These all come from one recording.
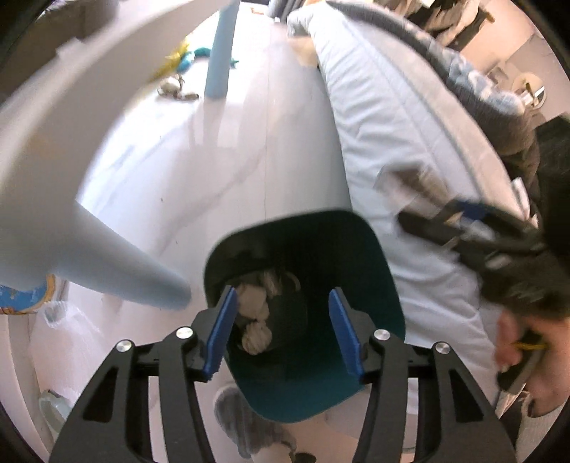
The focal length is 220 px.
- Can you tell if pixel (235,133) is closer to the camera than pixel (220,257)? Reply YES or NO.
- NO
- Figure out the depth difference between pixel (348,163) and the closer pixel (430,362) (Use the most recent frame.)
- around 0.361 meters
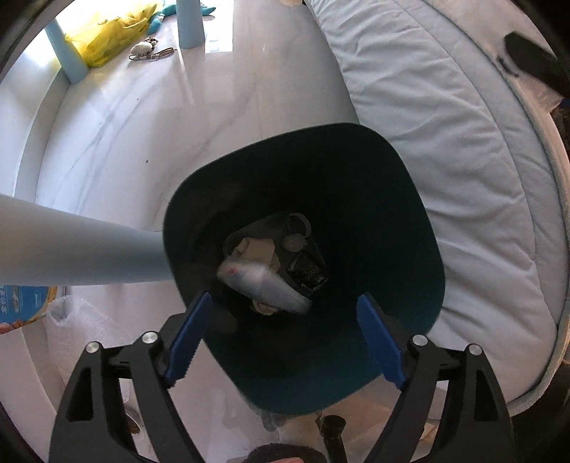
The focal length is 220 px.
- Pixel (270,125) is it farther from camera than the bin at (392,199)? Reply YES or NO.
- YES
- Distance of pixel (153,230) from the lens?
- around 0.395 meters
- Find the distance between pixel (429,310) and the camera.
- around 0.188 meters
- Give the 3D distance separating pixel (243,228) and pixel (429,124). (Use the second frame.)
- around 0.345 meters
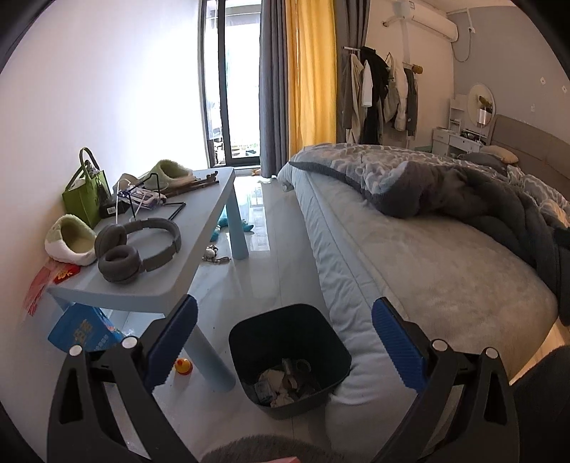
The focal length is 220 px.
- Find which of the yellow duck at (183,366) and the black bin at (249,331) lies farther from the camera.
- the yellow duck
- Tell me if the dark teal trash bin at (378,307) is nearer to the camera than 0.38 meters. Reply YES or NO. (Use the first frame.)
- YES
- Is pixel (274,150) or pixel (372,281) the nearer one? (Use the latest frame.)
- pixel (372,281)
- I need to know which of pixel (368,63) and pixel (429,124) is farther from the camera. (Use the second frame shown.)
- pixel (368,63)
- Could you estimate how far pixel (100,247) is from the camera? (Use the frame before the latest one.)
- around 0.129 meters
